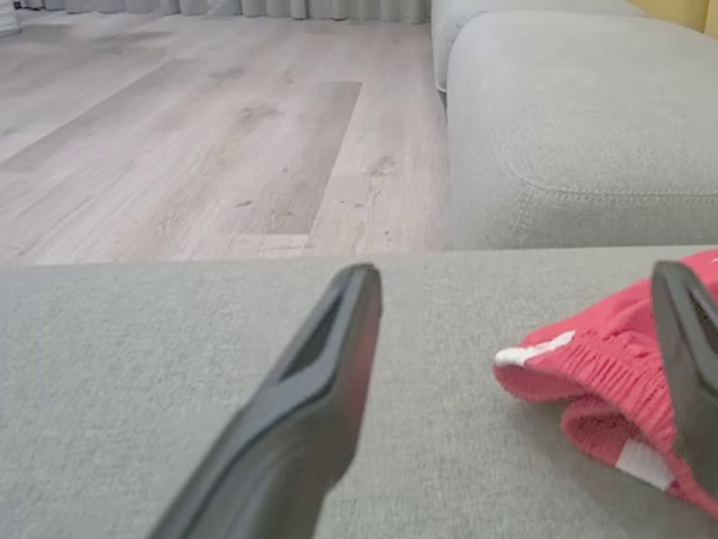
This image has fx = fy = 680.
Q1. Please compare point [518, 191] and point [263, 85] and say which is nearer to the camera.
A1. point [518, 191]

Q2. How distant is point [114, 149] from point [99, 478]? (Unit: feet)
A2. 5.2 feet

Q3. Estimate the distance between the camera and point [114, 149]. (Unit: feet)
A3. 5.7 feet

Q4. Quick one: depth of point [603, 150]? (Unit: feet)
A4. 2.1 feet

Q5. How much distance separates the camera from point [99, 478]? (Unit: feet)
A5. 0.9 feet

Q6. How far is point [295, 81] away from point [152, 15]? (Unit: feet)
A6. 4.9 feet

Q7. How much distance lies between point [518, 191] and point [263, 85], point to point? (Unit: feet)
A7. 5.9 feet

Q8. camera to point [152, 15] distance pls
(Unit: feet)
A8. 11.3 feet

